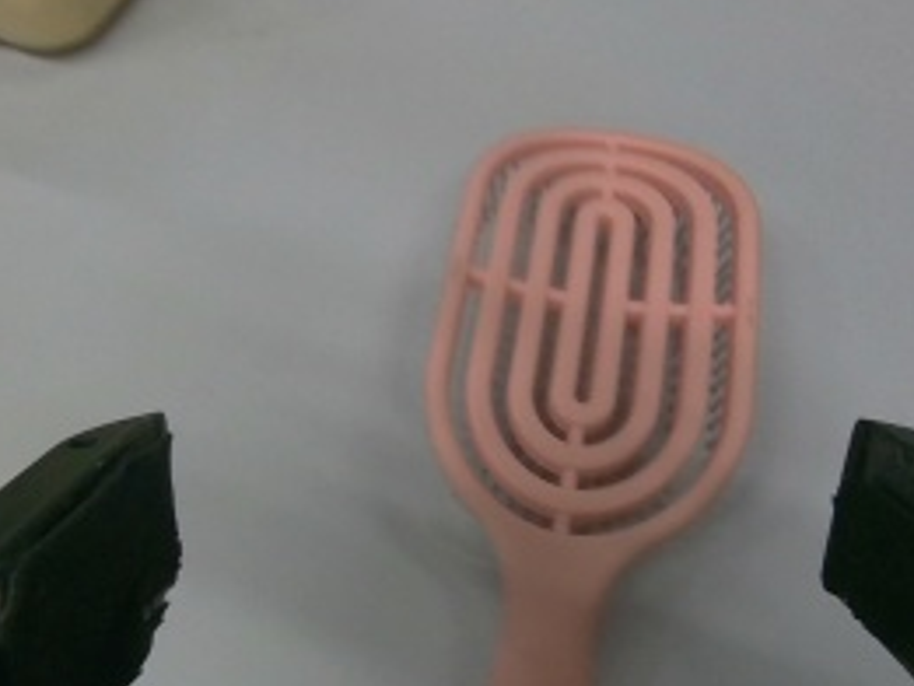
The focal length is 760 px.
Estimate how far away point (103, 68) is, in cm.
26.2
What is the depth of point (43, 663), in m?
0.07
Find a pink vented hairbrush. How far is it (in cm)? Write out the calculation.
Position in the image: (597, 334)
Endpoints: (448, 477), (717, 490)
Apparent span = √((717 - 448)² + (490 - 477)²) = 269 px
Physical span ≈ 5.8 cm
Distance = focal length × physical span / apparent span = 760 × 5.8 / 269 = 16.4 cm
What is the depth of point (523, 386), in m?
0.17
